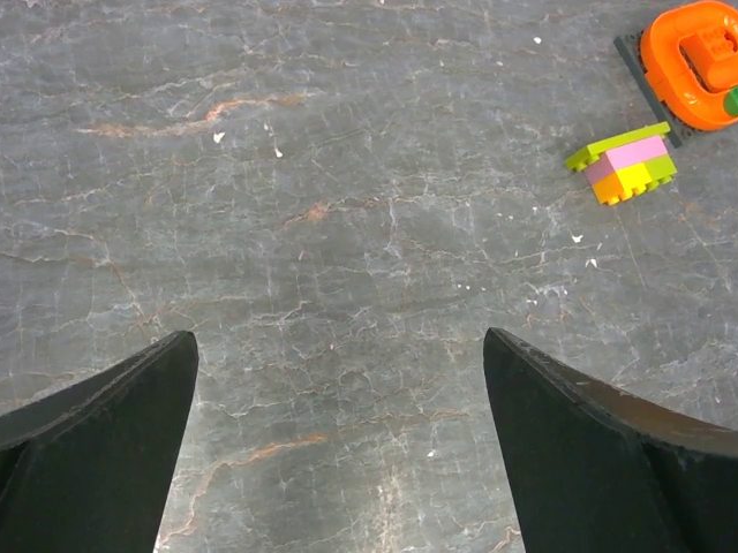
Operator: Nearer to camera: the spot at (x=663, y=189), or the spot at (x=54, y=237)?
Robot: the spot at (x=54, y=237)
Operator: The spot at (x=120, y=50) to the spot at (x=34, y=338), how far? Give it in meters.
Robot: about 0.229 meters
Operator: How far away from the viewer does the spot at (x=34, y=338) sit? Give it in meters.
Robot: about 0.316 meters
